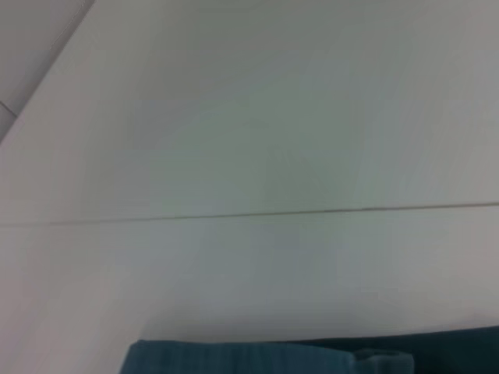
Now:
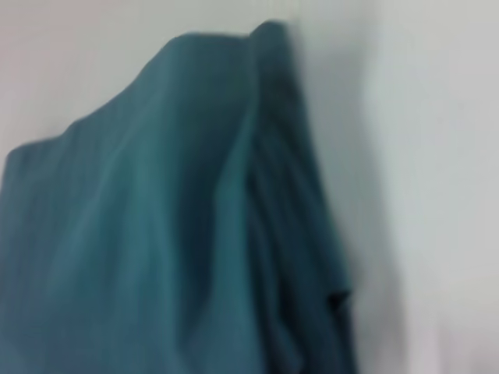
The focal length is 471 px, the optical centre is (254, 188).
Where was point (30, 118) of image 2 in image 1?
[163, 296]
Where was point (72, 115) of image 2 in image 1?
[219, 313]
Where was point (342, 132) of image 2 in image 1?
out of view
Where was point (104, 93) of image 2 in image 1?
[265, 303]
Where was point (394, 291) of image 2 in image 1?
out of view
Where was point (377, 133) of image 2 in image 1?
out of view
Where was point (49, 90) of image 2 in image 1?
[193, 274]
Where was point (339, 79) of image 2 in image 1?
out of view
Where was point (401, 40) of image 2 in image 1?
out of view
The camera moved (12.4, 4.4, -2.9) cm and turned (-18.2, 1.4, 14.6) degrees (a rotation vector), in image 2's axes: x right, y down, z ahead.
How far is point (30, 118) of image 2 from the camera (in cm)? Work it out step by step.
Match in image 1: (163, 296)
Lens distortion: small
With the camera's turn undone = (163, 296) rotated by (18.2, -1.4, -14.6) degrees = (165, 167)
Disparity in x = 165 − 30 = 135 px
Pixels from centre = 165 − 254 = -89 px
Depth = (focal length × move right − pixels from centre × move ahead) ÷ disparity = (471 × 12.4 − (-89) × (-2.9)) ÷ 135 = (5840.4 − 258.1) ÷ 135 = 5582.3 ÷ 135 = 41.4 cm
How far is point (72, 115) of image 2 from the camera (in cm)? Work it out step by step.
Match in image 1: (219, 313)
Lens distortion: small
With the camera's turn undone = (219, 313) rotated by (18.2, -1.4, -14.6) degrees = (222, 168)
Disparity in x = 222 − 72 = 150 px
Pixels from centre = 222 − 254 = -32 px
Depth = (focal length × move right − pixels from centre × move ahead) ÷ disparity = (471 × 12.4 − (-32) × (-2.9)) ÷ 150 = (5840.4 − 92.8) ÷ 150 = 5747.6 ÷ 150 = 38.3 cm
